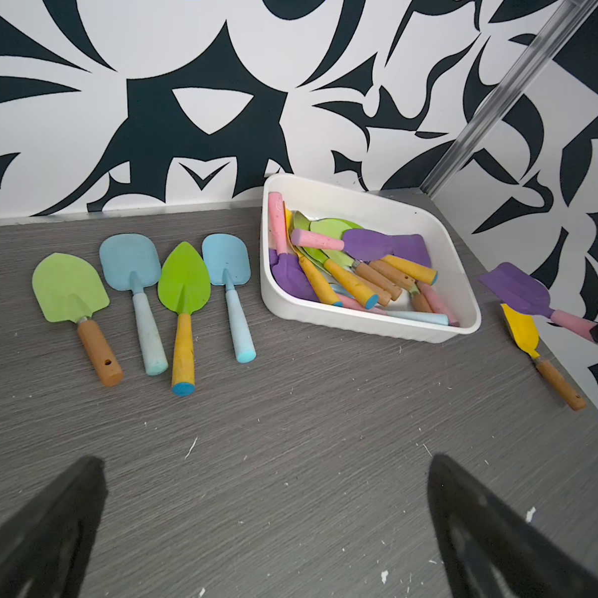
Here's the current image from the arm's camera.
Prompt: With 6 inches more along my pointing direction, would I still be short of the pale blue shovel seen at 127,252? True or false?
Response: true

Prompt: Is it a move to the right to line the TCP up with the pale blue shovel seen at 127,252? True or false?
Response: false

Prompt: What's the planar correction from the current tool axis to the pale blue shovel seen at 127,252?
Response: 7.2 inches to the left and 3.2 inches down

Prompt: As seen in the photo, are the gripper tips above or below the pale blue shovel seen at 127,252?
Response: below

